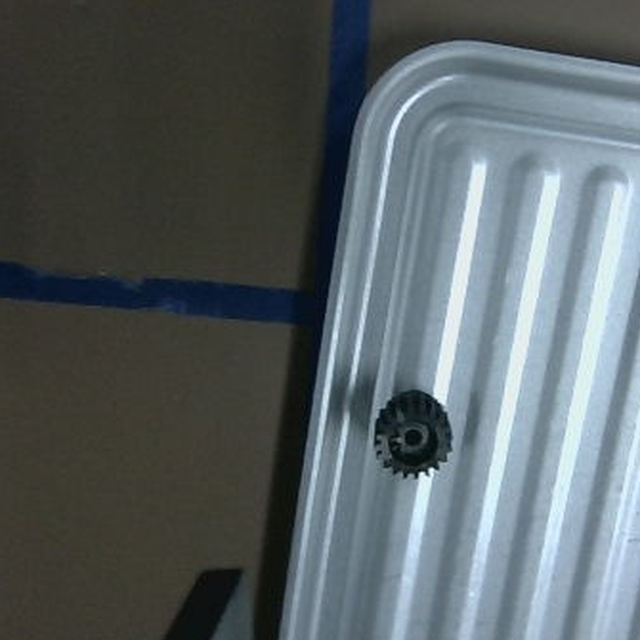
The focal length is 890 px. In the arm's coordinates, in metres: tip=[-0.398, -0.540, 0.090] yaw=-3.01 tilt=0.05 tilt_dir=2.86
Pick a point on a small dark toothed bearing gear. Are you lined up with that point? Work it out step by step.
Small dark toothed bearing gear: pixel (413, 438)
Where the gripper would land: (470, 429)
Gap right in the image ≈ -0.016 m
Gap up in the image ≈ 0.001 m
Image right, in the arm's axes = (cos(yaw), sin(yaw)) = (cos(-3.01), sin(-3.01)) = (-0.991, -0.131)
Image up, in the arm's axes = (-sin(yaw), cos(yaw)) = (0.131, -0.991)
Move = gap right × image right + gap up × image up = -0.016 × (-0.991, -0.131) + 0.001 × (0.131, -0.991) = (0.016, 0.001) m
Target = tip + move = (-0.398, -0.540) + (0.016, 0.001) = (-0.382, -0.539) m
Length of the move = √(0.016² + 0.001²) = 0.016 m
Lined up (within 0.02 m)? 0.016 < 0.02, so yes
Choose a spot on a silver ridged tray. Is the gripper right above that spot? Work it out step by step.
Silver ridged tray: pixel (587, 247)
Where the gripper would land: (470, 429)
Gap right in the image ≈ 0.033 m
Gap up in the image ≈ 0.052 m
Image right, in the arm's axes = (cos(yaw), sin(yaw)) = (cos(-3.01), sin(-3.01)) = (-0.991, -0.131)
Image up, in the arm's axes = (-sin(yaw), cos(yaw)) = (0.131, -0.991)
Move = gap right × image right + gap up × image up = 0.033 × (-0.991, -0.131) + 0.052 × (0.131, -0.991) = (-0.026, -0.056) m
Target = tip + move = (-0.398, -0.540) + (-0.026, -0.056) = (-0.424, -0.596) m
Length of the move = √((-0.026)² + (-0.056)²) = 0.062 m
Lined up (within 0.02 m)? 0.062 ≥ 0.02, so no
